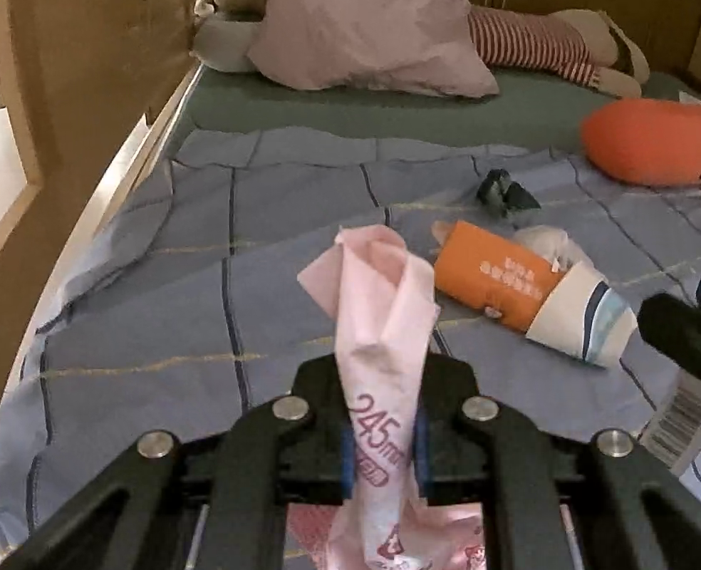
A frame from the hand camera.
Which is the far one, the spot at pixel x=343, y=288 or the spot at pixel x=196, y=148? the spot at pixel x=196, y=148
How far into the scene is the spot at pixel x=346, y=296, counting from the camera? 9 cm
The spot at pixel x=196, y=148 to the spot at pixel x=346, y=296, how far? 51 cm
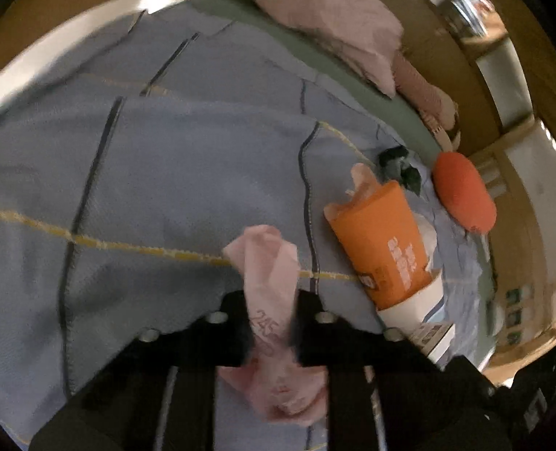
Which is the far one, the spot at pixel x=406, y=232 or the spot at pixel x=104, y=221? the spot at pixel x=406, y=232
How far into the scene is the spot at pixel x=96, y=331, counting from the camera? 7 cm
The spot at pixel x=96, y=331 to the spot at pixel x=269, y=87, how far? 25 cm
